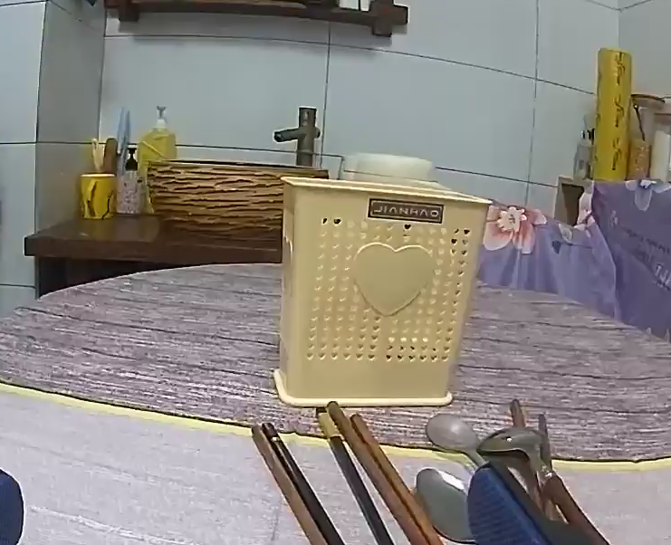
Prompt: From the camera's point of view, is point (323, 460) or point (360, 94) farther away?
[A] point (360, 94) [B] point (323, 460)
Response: A

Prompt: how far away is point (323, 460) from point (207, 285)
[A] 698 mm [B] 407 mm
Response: B

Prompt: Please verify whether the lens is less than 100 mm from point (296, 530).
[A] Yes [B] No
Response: B

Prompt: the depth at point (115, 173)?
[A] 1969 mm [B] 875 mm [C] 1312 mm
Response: C

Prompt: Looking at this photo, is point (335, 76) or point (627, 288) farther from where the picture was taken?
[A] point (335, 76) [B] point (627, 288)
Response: A

